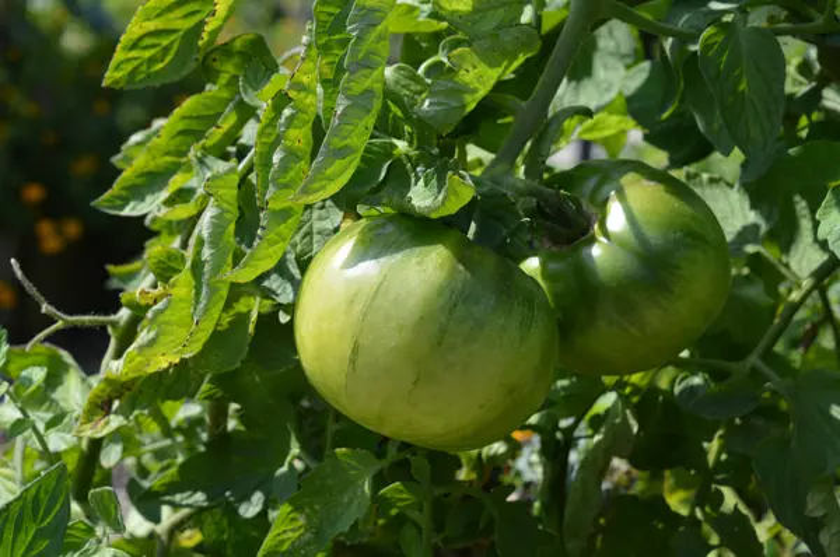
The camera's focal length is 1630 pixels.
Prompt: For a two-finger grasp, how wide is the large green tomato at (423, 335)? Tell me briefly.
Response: Something like 8.0 cm.

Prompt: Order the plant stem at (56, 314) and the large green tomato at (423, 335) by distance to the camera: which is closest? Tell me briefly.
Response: Going with the large green tomato.

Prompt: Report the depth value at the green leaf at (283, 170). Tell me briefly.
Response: Somewhere near 49.5 cm.

